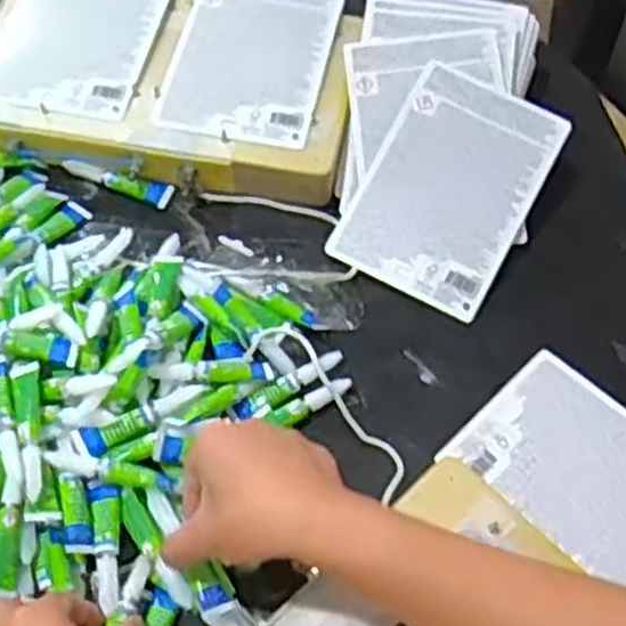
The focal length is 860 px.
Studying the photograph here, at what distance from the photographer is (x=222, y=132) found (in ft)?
2.06

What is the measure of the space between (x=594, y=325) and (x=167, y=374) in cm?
29.4

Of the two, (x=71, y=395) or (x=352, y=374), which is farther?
(x=352, y=374)

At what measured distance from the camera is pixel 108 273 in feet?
1.96

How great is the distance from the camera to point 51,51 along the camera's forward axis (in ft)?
2.18

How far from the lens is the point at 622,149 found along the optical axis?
67.5 cm

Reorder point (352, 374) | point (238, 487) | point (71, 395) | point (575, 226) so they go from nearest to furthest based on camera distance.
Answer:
point (238, 487) → point (71, 395) → point (352, 374) → point (575, 226)

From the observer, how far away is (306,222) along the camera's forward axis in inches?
24.78

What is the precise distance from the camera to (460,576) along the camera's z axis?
13.82 inches

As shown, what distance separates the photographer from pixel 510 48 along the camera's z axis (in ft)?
2.13

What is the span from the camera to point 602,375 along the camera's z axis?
1.867 ft

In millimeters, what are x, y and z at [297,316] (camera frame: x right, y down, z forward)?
(-11, 3, 579)

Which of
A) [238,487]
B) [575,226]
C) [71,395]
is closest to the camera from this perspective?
[238,487]

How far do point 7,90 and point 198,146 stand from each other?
15.2 centimetres

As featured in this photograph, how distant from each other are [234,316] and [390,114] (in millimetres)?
197

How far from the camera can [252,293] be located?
58.6 cm

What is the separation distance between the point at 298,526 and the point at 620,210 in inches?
15.36

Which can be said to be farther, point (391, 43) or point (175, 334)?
point (391, 43)

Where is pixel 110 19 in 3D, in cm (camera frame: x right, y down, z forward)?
(-15.6, -22.6, 67.8)

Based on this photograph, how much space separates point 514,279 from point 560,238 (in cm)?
5.1

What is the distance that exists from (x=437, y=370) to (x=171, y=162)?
0.24 m

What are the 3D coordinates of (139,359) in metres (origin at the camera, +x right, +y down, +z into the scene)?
(-0.104, 0.028, 0.517)

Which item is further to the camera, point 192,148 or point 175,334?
point 192,148
